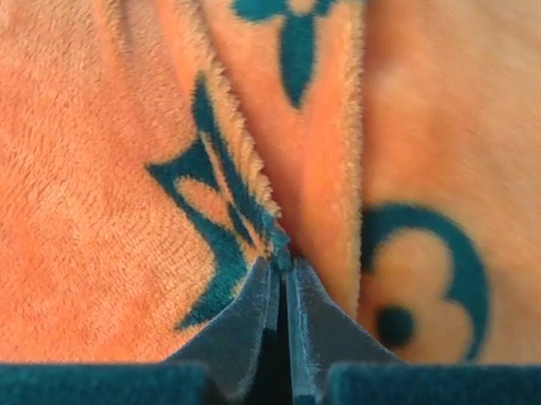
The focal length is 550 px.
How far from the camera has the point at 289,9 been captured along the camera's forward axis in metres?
0.146

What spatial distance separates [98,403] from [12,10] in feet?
0.543

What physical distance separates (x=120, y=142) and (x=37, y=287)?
0.047 metres

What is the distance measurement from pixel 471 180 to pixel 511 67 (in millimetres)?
33

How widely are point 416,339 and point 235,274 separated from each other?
0.048 metres

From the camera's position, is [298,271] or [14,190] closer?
[298,271]

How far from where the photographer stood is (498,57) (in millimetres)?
144

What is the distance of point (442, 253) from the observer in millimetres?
135

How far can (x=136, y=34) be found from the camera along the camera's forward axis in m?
0.157

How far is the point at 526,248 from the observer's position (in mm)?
135

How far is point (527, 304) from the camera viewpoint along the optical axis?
0.134 m

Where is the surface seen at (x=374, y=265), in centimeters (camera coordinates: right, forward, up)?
(2.6, 13.6, -1.6)

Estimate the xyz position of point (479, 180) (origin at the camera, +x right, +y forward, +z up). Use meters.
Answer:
(0.053, 0.137, 0.006)

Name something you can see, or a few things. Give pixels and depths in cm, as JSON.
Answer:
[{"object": "pillowcase", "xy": [60, 177], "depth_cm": 15.7}]

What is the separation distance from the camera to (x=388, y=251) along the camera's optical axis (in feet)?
0.446

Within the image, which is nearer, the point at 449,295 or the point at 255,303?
the point at 255,303

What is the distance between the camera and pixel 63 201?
0.155m
